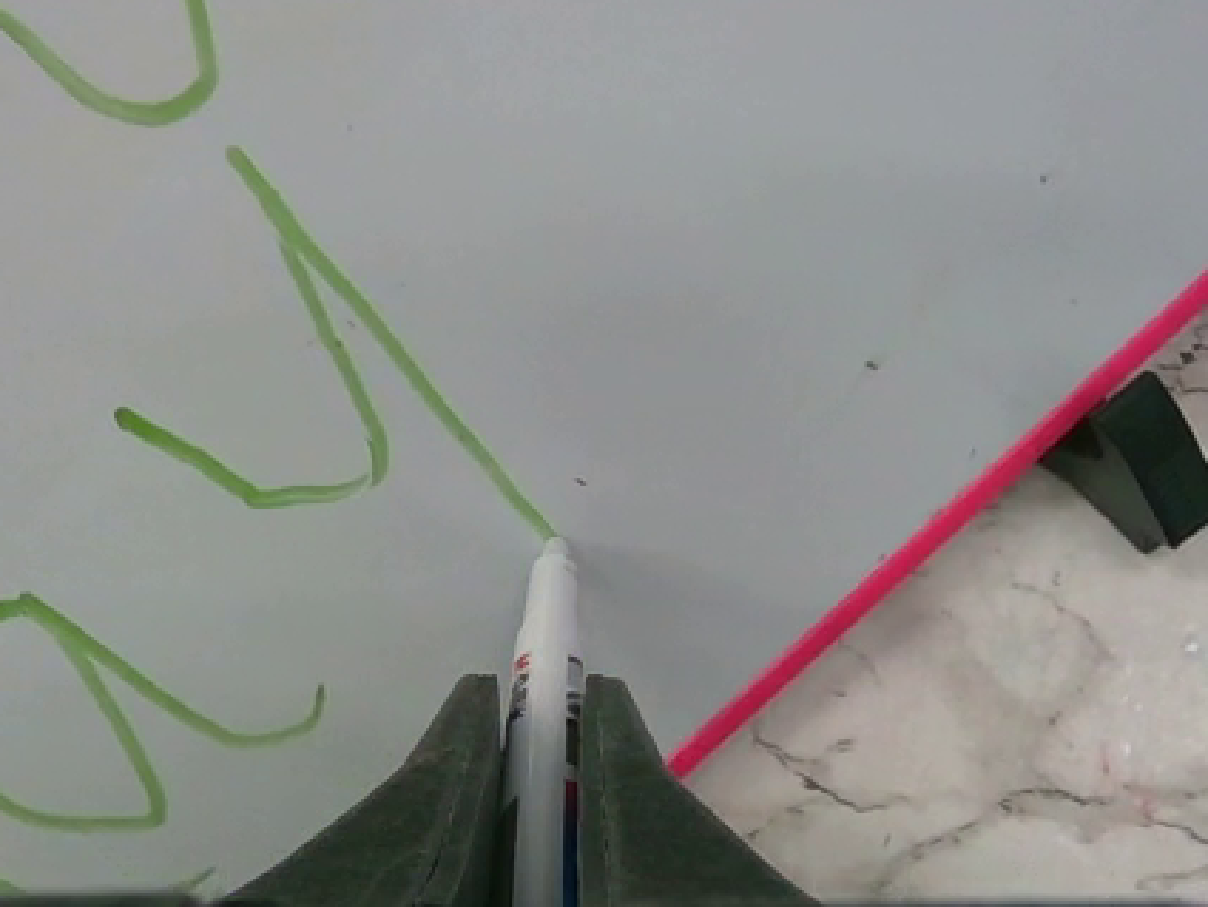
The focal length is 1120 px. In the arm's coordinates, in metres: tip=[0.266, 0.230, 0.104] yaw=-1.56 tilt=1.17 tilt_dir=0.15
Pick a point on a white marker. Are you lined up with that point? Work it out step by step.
White marker: at (547, 661)
Spot straight below the gripper: (550, 708)
Gap right in the picture ≈ 0.000 m
Gap up in the picture ≈ 0.007 m
Picture right, in the arm's axes = (cos(yaw), sin(yaw)) = (cos(-1.56), sin(-1.56)) = (0.011, -1.000)
Picture up, in the arm's axes = (-sin(yaw), cos(yaw)) = (1.000, 0.011)
Move = gap right * picture right + gap up * picture up = 0.000 * (0.011, -1.000) + 0.007 * (1.000, 0.011) = (0.007, 0.000) m
New position = tip + move = (0.266, 0.230) + (0.007, 0.000) = (0.273, 0.230) m
Distance to move = sqrt(0.007^2 + 0.000^2) = 0.007 m
Lined up (within 0.02 m)? 0.007 < 0.02, so yes
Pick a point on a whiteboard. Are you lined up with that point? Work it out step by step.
Whiteboard: at (186, 248)
Spot straight below the gripper: (550, 708)
Gap right in the picture ≈ -0.057 m
Gap up in the picture ≈ 0.075 m
Picture right, in the arm's axes = (cos(yaw), sin(yaw)) = (cos(-1.56), sin(-1.56)) = (0.011, -1.000)
Picture up, in the arm's axes = (-sin(yaw), cos(yaw)) = (1.000, 0.011)
Move = gap right * picture right + gap up * picture up = -0.057 * (0.011, -1.000) + 0.075 * (1.000, 0.011) = (0.074, 0.058) m
New position = tip + move = (0.266, 0.230) + (0.074, 0.058) = (0.340, 0.288) m
Distance to move = sqrt(0.074^2 + 0.058^2) = 0.094 m
Lined up (within 0.02 m)? 0.094 >= 0.02, so no
